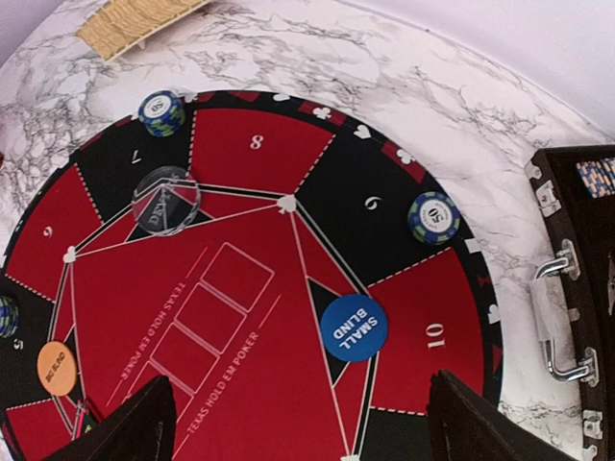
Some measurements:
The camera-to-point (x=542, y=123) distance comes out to 28.6 cm.
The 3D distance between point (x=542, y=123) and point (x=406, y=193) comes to 20.2 cm.
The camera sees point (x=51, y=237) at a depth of 25.9 cm.
